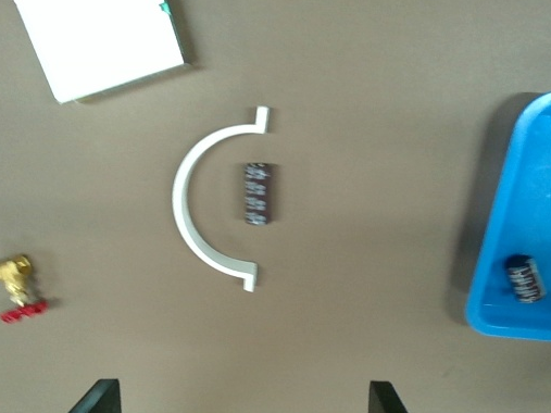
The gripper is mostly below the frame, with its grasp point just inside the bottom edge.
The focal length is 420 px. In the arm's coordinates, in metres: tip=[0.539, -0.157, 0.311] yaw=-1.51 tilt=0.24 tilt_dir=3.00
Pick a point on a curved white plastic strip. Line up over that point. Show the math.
Curved white plastic strip: at (243, 270)
Spot straight below the gripper: (274, 208)
Gap right in the image: about -0.035 m
Gap up in the image: about -0.066 m
Image right, in the arm's axes = (cos(yaw), sin(yaw)) = (cos(-1.51), sin(-1.51)) = (0.061, -0.998)
Image up, in the arm's axes = (-sin(yaw), cos(yaw)) = (0.998, 0.061)
Move = gap right * image right + gap up * image up = -0.035 * (0.061, -0.998) + (-0.066) * (0.998, 0.061) = (-0.068, 0.031) m
New position = tip + move = (0.539, -0.157) + (-0.068, 0.031) = (0.471, -0.126) m
Length of the move = sqrt((-0.068)^2 + 0.031^2) = 0.075 m
Lined up before the move (within 0.02 m)? 0.075 >= 0.02, so no
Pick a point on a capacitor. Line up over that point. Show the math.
Capacitor: at (522, 267)
Spot straight below the gripper: (274, 208)
Gap right in the image: about 0.262 m
Gap up in the image: about -0.059 m
Image right, in the arm's axes = (cos(yaw), sin(yaw)) = (cos(-1.51), sin(-1.51)) = (0.061, -0.998)
Image up, in the arm's axes = (-sin(yaw), cos(yaw)) = (0.998, 0.061)
Move = gap right * image right + gap up * image up = 0.262 * (0.061, -0.998) + (-0.059) * (0.998, 0.061) = (-0.043, -0.265) m
New position = tip + move = (0.539, -0.157) + (-0.043, -0.265) = (0.496, -0.422) m
Length of the move = sqrt((-0.043)^2 + (-0.265)^2) = 0.268 m
Lined up before the move (within 0.02 m)? 0.268 >= 0.02, so no
